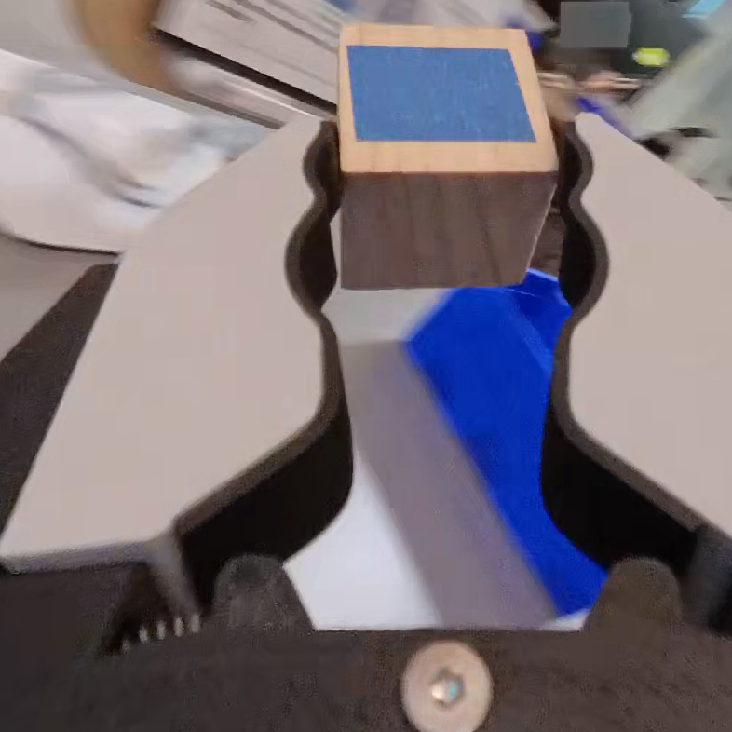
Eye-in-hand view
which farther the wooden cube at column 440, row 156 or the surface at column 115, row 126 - The surface at column 115, row 126
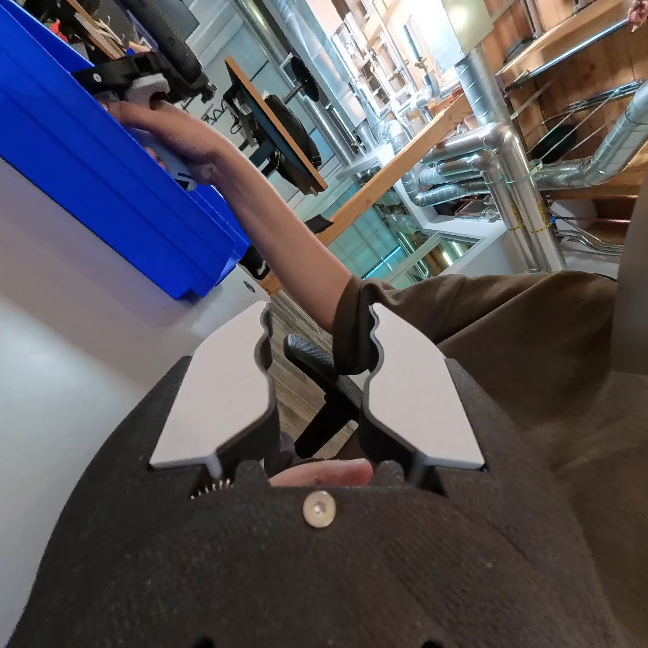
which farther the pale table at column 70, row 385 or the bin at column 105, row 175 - The bin
